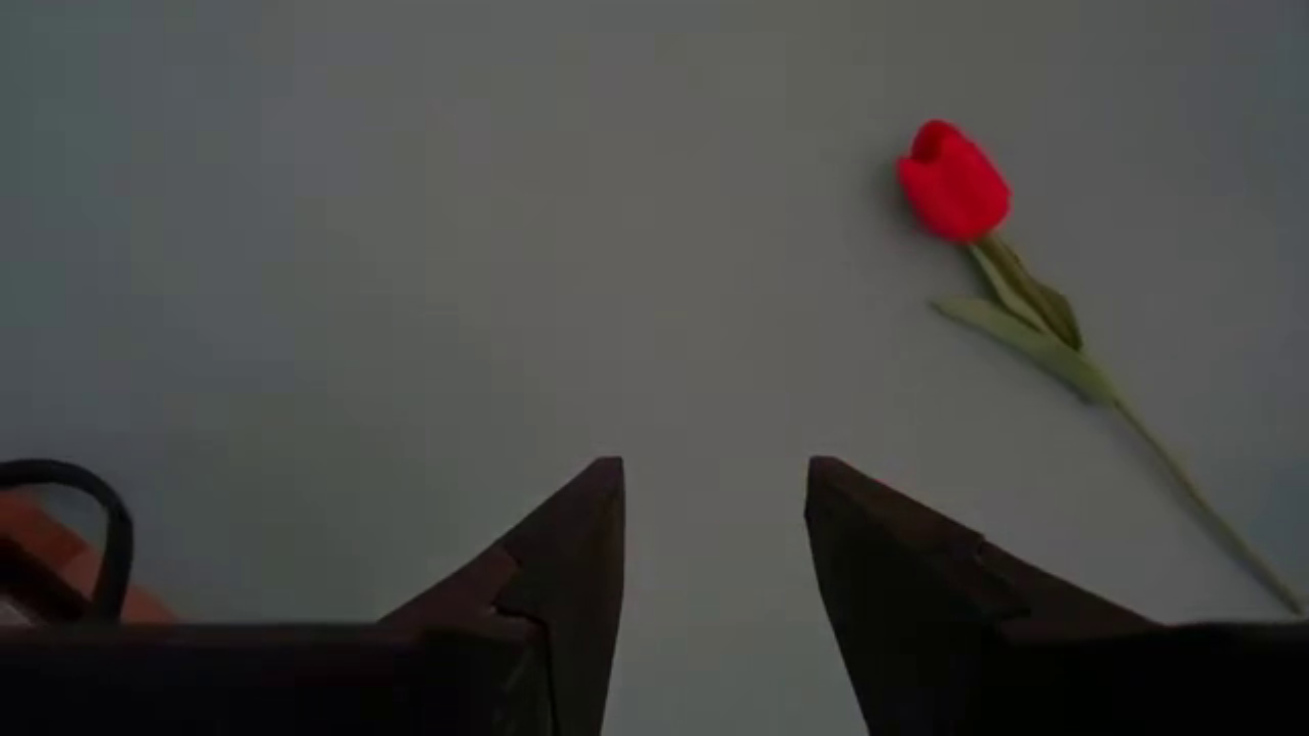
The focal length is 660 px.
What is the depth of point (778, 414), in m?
0.252
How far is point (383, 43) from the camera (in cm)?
20.9
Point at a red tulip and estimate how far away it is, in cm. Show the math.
Location: (956, 191)
Edges: (913, 147), (994, 228)
Span in the image = sqrt((994 - 913)**2 + (228 - 147)**2) = 115 px
Physical span ~ 4.4 cm
Distance from the camera = focal length * physical span / span in the image = 660 * 4.4 / 115 = 25.3 cm
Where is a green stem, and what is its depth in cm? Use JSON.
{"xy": [1238, 544], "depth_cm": 33.8}
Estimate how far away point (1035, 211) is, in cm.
29.5
